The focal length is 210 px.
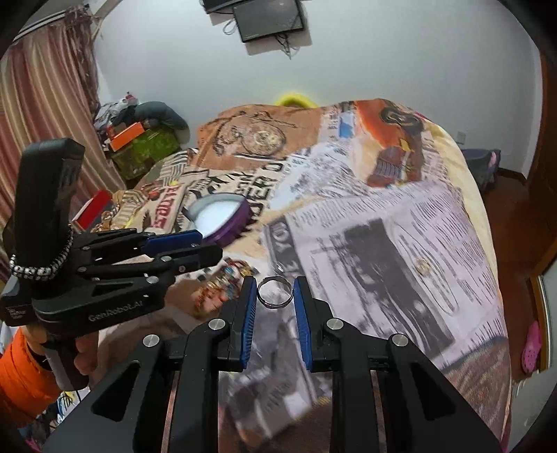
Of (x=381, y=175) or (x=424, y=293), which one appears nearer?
(x=424, y=293)

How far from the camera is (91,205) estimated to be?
36.55 inches

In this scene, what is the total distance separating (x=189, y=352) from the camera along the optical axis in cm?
6.1

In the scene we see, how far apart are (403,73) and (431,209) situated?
4.107ft

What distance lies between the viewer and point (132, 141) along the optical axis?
1.244 meters

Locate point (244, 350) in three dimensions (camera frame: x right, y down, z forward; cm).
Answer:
(-1.0, 4.4, 7.0)

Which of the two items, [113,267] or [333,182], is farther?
[333,182]

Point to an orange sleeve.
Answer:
(24, 373)

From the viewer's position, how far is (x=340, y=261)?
0.211 metres

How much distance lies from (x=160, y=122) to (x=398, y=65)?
5.691 ft

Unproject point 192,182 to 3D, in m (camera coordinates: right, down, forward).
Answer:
(-0.174, -0.106, 0.446)

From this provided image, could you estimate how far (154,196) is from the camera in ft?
1.424

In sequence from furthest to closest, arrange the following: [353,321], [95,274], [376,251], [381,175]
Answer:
[381,175] > [376,251] > [353,321] > [95,274]

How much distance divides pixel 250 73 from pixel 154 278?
149.9 cm

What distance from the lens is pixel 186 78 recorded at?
4.062ft

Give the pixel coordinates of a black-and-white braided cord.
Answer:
[41, 271]

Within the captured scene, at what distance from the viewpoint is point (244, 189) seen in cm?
36.6

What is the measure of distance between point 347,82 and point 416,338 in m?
1.401

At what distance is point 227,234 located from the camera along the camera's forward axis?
29.0cm
